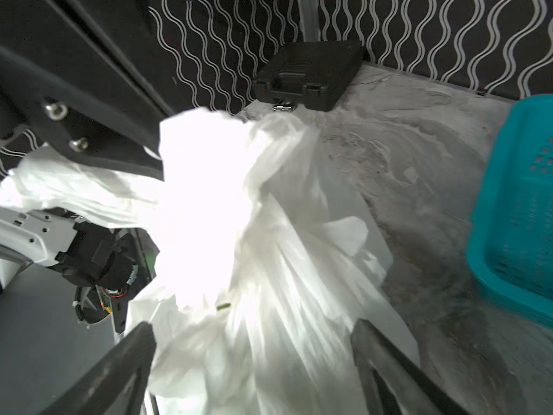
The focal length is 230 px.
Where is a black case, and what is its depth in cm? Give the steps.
Pixel: (307, 79)
Opposite edges: (256, 75), (355, 75)
Size in the image = 355 - 256 = 99 px
Physical size: about 25.9 cm
Distance = focal length * physical size / size in the image = 230 * 25.9 / 99 = 60.2 cm
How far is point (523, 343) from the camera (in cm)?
25.8
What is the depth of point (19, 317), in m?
0.499
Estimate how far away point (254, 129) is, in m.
0.064
